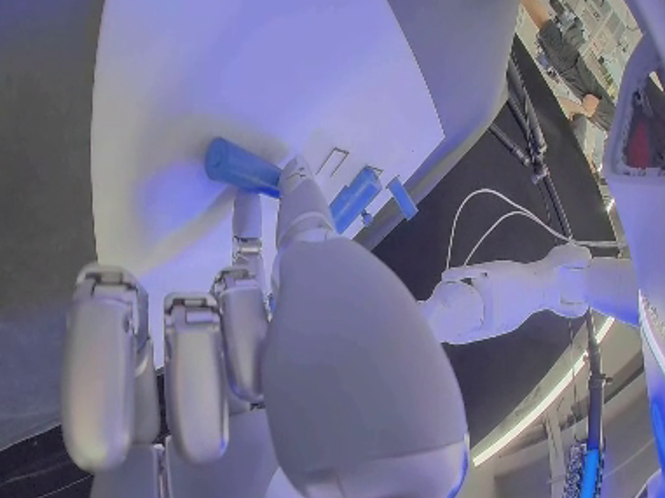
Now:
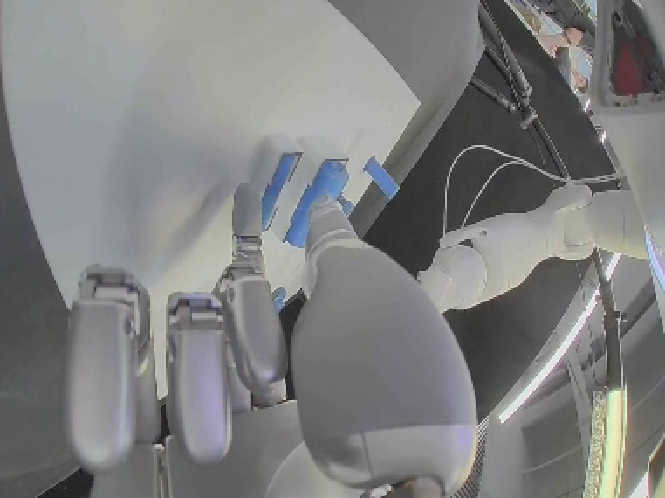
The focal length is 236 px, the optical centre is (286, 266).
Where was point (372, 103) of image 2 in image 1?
[407, 125]
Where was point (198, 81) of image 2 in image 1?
[280, 54]
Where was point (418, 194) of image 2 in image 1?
[425, 225]
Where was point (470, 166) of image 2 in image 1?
[479, 208]
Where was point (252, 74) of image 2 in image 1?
[324, 65]
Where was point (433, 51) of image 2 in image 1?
[466, 90]
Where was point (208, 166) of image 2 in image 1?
[265, 140]
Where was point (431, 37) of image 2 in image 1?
[467, 77]
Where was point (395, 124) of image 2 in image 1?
[420, 151]
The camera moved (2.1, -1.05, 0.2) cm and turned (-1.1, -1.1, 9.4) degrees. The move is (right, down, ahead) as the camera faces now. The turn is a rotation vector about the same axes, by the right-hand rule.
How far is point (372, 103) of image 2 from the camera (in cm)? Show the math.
Match in image 1: (407, 125)
Lens distortion: too large to triangulate
Estimated depth ≈ 17.7 cm
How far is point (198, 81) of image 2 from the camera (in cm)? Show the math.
Match in image 1: (280, 54)
Lens distortion: too large to triangulate
Estimated depth ≈ 7.3 cm
